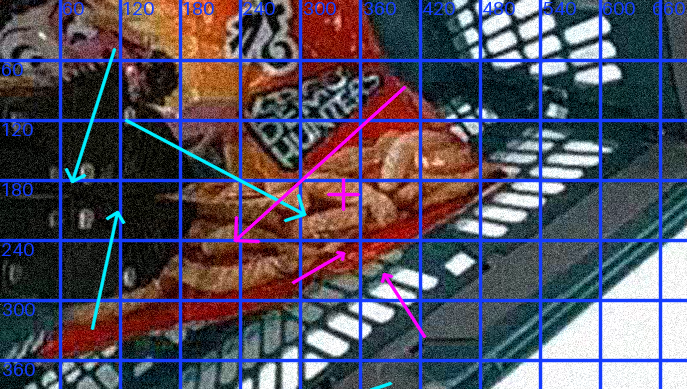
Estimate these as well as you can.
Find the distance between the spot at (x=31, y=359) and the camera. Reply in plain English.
Close to 260 mm.
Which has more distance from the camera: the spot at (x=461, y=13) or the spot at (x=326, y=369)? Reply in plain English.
The spot at (x=461, y=13).
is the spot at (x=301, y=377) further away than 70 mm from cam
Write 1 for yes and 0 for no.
1
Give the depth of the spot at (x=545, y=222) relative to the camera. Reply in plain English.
181 mm or so.
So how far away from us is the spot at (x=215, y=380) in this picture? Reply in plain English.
Around 202 mm.
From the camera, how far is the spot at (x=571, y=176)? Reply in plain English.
It's about 194 mm away.
